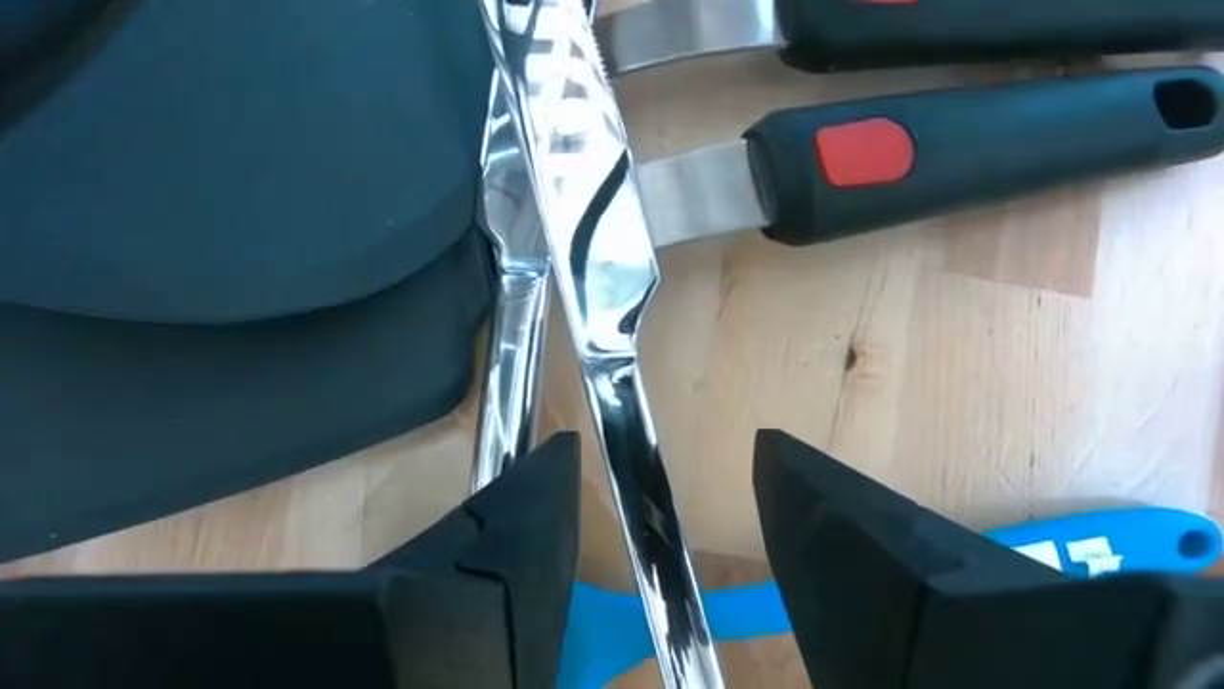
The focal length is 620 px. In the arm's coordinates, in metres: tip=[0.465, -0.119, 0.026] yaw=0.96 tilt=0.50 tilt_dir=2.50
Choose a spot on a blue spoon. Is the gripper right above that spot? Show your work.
Blue spoon: pixel (1136, 538)
Spot straight below the gripper: (671, 458)
Error right in the picture: about 0.106 m
Error up in the picture: about -0.019 m
Picture right, in the arm's axes = (cos(yaw), sin(yaw)) = (cos(0.96), sin(0.96)) = (0.574, 0.819)
Picture up, in the arm's axes = (-sin(yaw), cos(yaw)) = (-0.819, 0.574)
Move = error right * picture right + error up * picture up = 0.106 * (0.574, 0.819) + (-0.019) * (-0.819, 0.574) = (0.076, 0.076) m
Target = tip + move = (0.465, -0.119) + (0.076, 0.076) = (0.541, -0.043) m
Length of the move = sqrt(0.076^2 + 0.076^2) = 0.107 m
Lined up (within 0.02 m)? 0.107 >= 0.02, so no
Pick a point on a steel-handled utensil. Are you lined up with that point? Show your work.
Steel-handled utensil: pixel (542, 39)
Spot straight below the gripper: (671, 458)
Error right in the picture: about -0.024 m
Error up in the picture: about 0.078 m
Picture right, in the arm's axes = (cos(yaw), sin(yaw)) = (cos(0.96), sin(0.96)) = (0.574, 0.819)
Picture up, in the arm's axes = (-sin(yaw), cos(yaw)) = (-0.819, 0.574)
Move = error right * picture right + error up * picture up = -0.024 * (0.574, 0.819) + 0.078 * (-0.819, 0.574) = (-0.078, 0.025) m
Target = tip + move = (0.465, -0.119) + (-0.078, 0.025) = (0.387, -0.094) m
Length of the move = sqrt((-0.078)^2 + 0.025^2) = 0.082 m
Lined up (within 0.02 m)? 0.082 >= 0.02, so no
